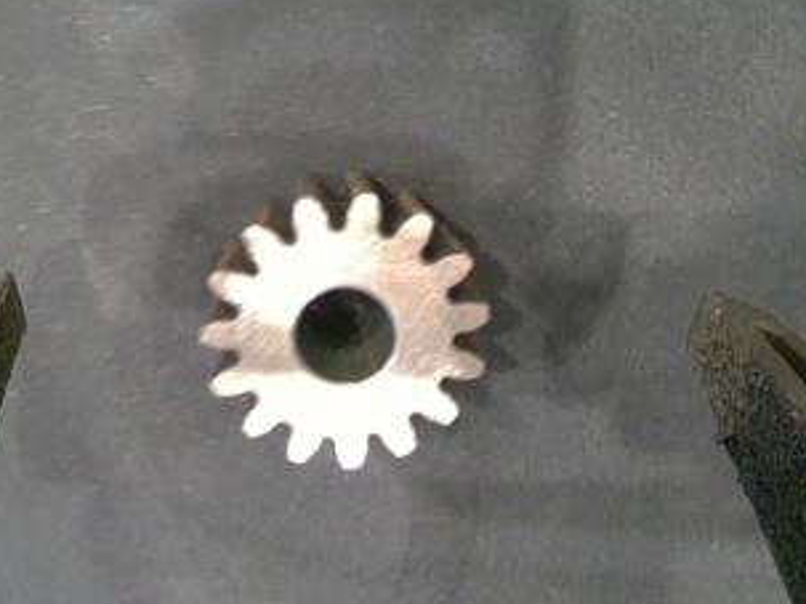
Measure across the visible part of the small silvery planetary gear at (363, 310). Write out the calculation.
Real span ≈ 4.6 cm
Edges: (244, 430), (445, 229)
Apparent span = √((445 − 244)² + (430 − 229)²) = 284 px
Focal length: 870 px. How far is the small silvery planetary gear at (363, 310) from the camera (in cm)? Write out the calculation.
Distance = focal length × real span / apparent span = 870 × 4.6 / 284 = 14.1 cm
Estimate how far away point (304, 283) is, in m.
0.126
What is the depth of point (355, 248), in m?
0.125
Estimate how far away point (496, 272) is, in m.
0.150
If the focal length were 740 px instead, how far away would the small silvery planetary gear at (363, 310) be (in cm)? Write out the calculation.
Distance = focal length × real span / apparent span = 740 × 4.6 / 284 = 12.0 cm
